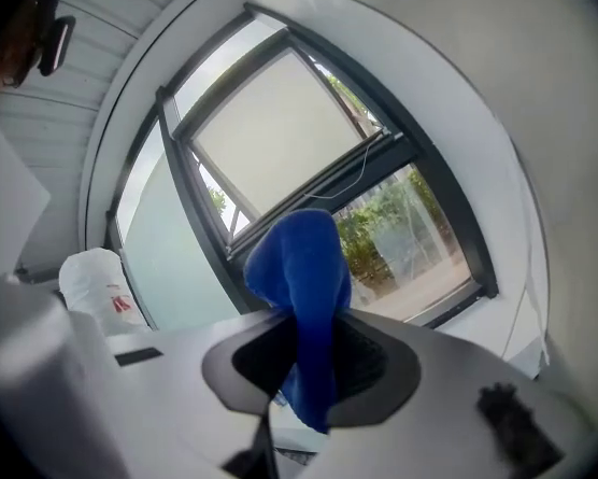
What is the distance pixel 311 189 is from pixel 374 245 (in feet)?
1.180

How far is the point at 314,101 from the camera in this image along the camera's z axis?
1.790ft

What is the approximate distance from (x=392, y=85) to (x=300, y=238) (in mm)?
606

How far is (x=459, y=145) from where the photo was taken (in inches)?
10.23

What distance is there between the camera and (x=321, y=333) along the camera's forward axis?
0.294ft

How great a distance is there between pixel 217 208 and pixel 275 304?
80.4cm

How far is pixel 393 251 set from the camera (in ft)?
2.053

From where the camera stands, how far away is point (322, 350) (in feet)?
0.296

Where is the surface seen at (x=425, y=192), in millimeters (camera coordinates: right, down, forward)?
(509, -186, 526)

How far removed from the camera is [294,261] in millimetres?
99

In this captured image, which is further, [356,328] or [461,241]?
[461,241]

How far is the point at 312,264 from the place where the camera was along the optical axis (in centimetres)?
9.6

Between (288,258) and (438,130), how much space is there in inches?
21.35

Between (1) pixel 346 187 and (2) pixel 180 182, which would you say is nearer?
(1) pixel 346 187

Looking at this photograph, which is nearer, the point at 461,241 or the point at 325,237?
the point at 325,237

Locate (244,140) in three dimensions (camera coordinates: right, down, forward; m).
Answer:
(-0.265, -0.459, 0.673)

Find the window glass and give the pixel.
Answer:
(406,231)

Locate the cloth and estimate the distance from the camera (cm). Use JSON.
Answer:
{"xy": [305, 272], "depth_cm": 9.5}

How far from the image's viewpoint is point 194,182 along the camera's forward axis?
28.83 inches
